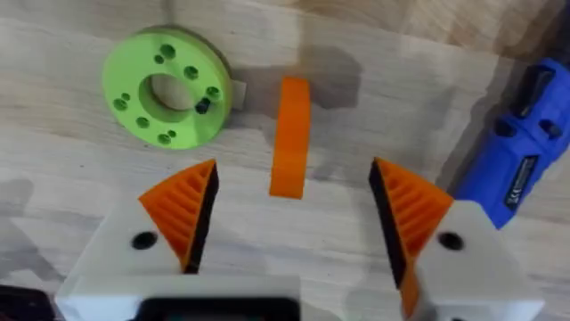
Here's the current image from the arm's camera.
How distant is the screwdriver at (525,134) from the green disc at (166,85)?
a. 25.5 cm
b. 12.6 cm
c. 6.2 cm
a.
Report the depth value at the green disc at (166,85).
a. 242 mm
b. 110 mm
a.
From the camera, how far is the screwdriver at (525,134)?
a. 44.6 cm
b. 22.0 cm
b.
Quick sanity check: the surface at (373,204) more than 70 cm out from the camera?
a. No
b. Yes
a.
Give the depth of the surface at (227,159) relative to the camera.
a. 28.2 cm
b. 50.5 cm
a.
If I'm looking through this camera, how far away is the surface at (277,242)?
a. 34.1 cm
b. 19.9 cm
a.
